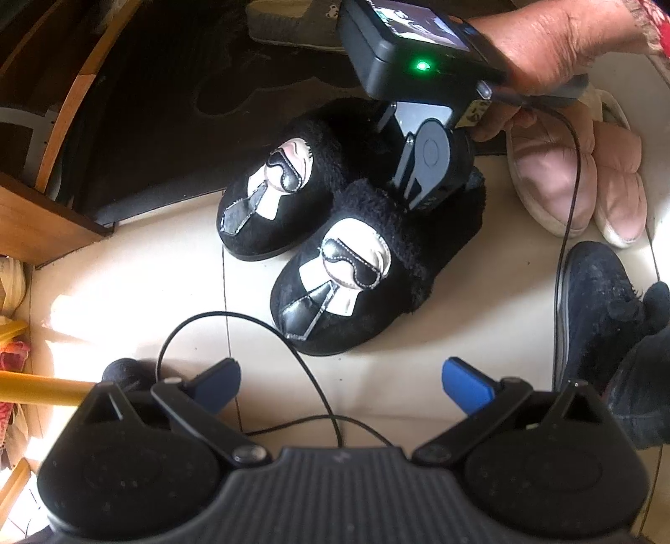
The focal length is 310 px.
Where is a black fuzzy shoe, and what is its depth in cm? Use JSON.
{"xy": [371, 265], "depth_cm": 23.3}
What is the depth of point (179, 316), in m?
0.33
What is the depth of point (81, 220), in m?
0.30
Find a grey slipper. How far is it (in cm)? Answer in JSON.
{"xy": [298, 23], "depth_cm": 32.3}
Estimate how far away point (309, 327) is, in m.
0.26
